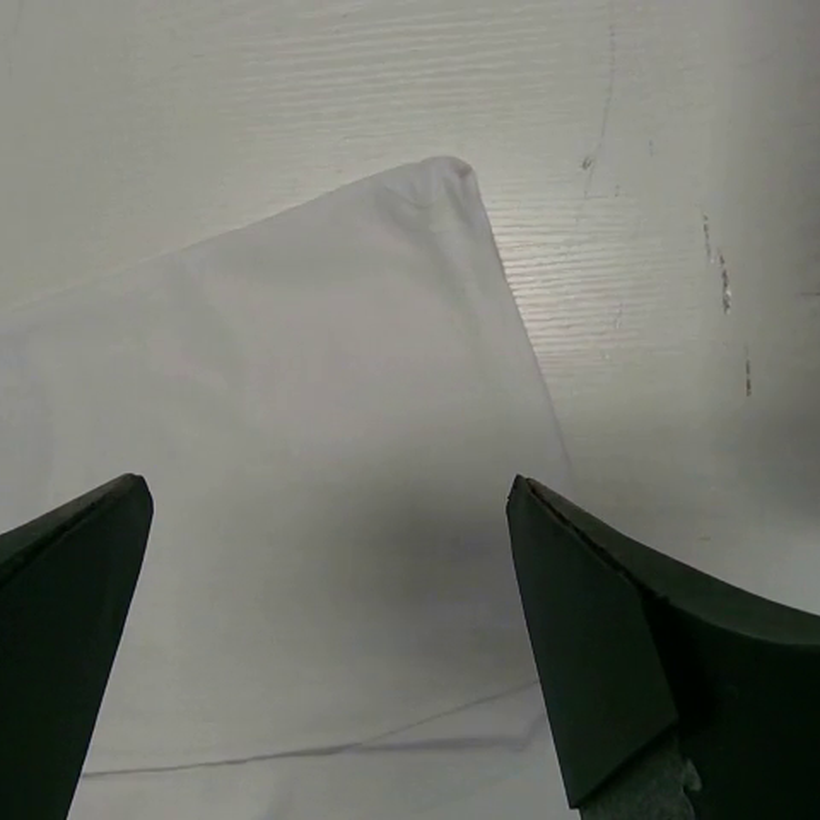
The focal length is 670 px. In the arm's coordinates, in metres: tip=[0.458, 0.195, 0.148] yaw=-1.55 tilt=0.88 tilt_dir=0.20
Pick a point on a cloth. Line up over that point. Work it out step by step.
Cloth: pixel (315, 380)
Where the gripper would land: (405, 453)
Offset right in the picture: about -0.037 m
Offset up in the picture: about 0.029 m
Picture right, in the arm's axes = (cos(yaw), sin(yaw)) = (cos(-1.55), sin(-1.55)) = (0.021, -1.000)
Picture up, in the arm's axes = (-sin(yaw), cos(yaw)) = (1.000, 0.021)
Move = offset right * picture right + offset up * picture up = -0.037 * (0.021, -1.000) + 0.029 * (1.000, 0.021) = (0.028, 0.038) m
Target = tip + move = (0.458, 0.195) + (0.028, 0.038) = (0.486, 0.233) m
Distance to move = sqrt(0.028^2 + 0.038^2) = 0.047 m
Lined up already (within 0.02 m)? 0.047 >= 0.02, so no
